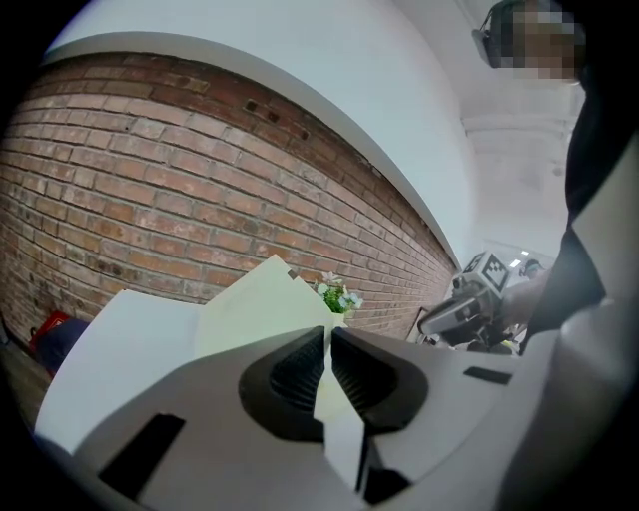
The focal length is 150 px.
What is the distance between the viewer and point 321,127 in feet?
1.48

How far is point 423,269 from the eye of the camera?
1226 mm

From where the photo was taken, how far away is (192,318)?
1.048 ft

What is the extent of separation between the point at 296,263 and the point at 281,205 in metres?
0.21

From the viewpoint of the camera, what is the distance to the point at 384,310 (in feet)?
3.31

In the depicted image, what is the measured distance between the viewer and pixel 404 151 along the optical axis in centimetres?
50.2

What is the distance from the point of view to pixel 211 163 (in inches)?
12.76

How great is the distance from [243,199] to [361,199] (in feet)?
1.57

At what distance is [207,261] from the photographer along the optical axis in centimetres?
38.6

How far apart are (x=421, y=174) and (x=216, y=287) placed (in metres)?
0.98

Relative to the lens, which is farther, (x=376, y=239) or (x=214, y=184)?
(x=376, y=239)

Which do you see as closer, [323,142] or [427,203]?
[323,142]

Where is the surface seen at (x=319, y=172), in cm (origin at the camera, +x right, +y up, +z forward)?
(-0.8, 29.9, 50.2)

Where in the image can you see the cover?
(259, 305)

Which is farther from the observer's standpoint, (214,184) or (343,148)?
(343,148)

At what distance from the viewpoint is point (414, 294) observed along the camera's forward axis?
1.26 meters

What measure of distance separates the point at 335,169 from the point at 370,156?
0.15 metres

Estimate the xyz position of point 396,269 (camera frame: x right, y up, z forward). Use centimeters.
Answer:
(49.7, -9.8, 94.3)
